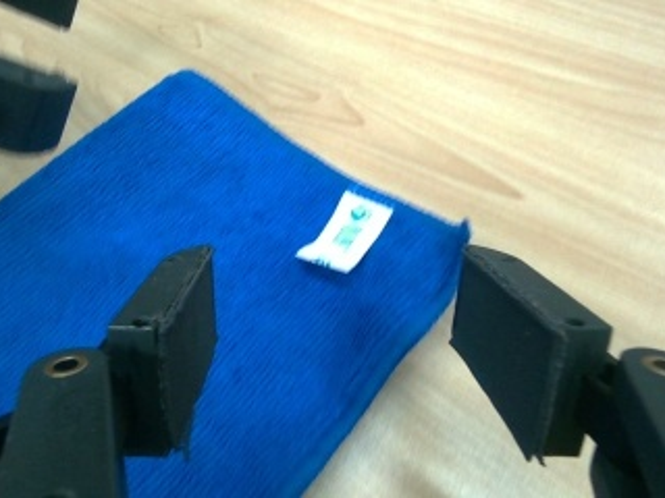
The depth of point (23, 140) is 11.1 cm.
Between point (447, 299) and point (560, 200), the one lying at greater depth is point (560, 200).
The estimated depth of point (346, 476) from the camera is 12.9 cm.
